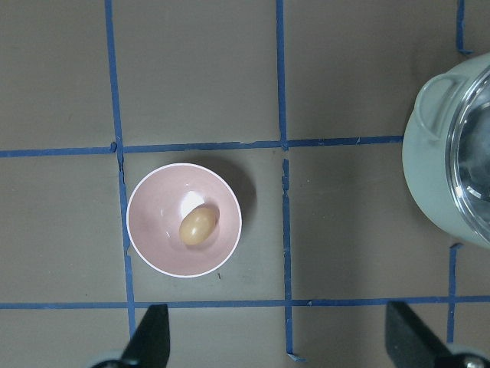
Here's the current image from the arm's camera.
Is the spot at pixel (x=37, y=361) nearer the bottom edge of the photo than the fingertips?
yes
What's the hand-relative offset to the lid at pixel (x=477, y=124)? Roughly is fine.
274 mm to the right / 101 mm up / 299 mm forward
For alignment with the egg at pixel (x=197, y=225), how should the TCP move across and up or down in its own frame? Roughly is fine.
83 mm to the left / 36 mm down
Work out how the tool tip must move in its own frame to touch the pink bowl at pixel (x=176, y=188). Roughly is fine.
115 mm to the left / 14 mm up / 345 mm forward
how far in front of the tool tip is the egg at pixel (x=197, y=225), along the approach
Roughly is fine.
about 328 mm
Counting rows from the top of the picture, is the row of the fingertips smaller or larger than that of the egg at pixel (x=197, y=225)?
larger
